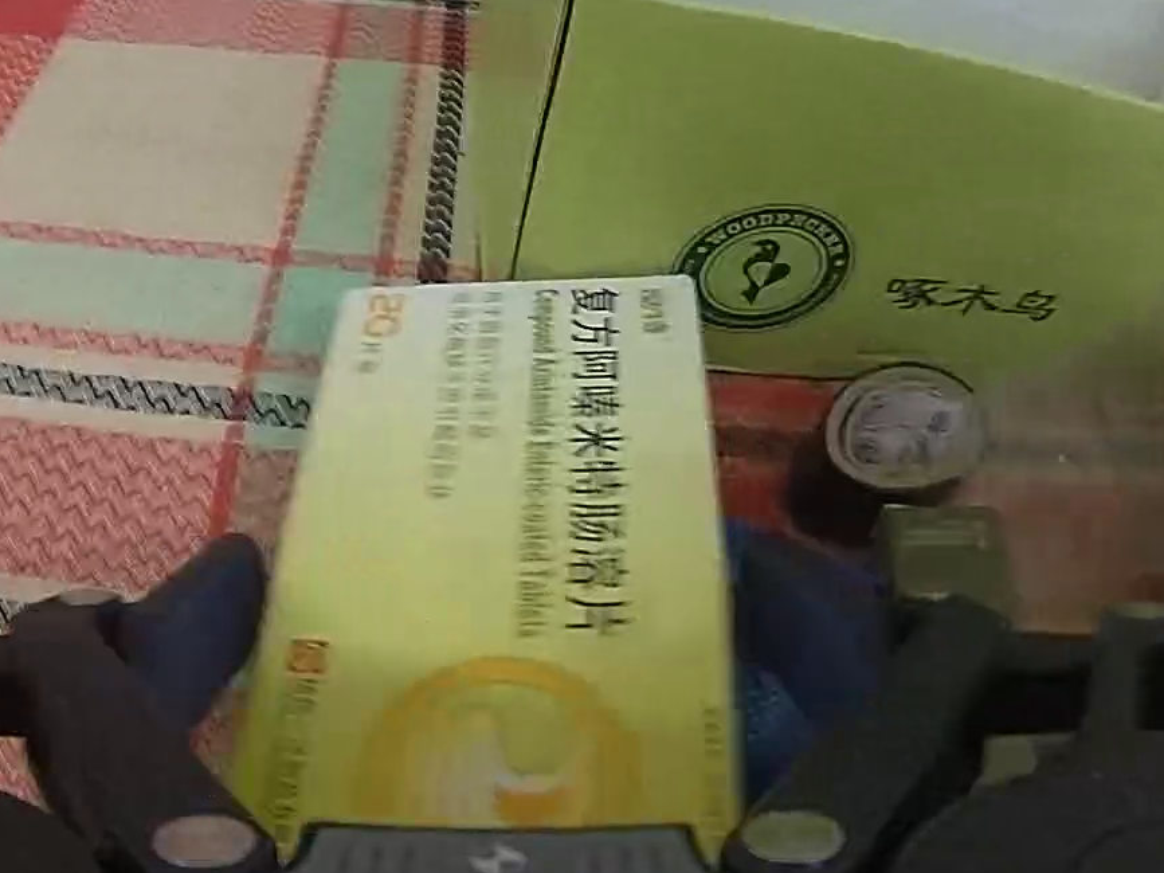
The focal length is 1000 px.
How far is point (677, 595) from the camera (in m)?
0.123
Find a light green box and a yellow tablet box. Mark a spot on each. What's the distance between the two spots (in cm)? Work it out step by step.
Light green box: at (888, 67), depth ≈ 15.0 cm
Yellow tablet box: at (493, 638), depth ≈ 12.2 cm
Offset across the image ≈ 10.3 cm
Depth offset = 15.0 − 12.2 = 2.8 cm
Distance = √(offset across the image² + depth offset²) = √(10.3² + 2.8²) = 10.7 cm
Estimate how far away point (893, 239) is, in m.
0.180
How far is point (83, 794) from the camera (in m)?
0.064
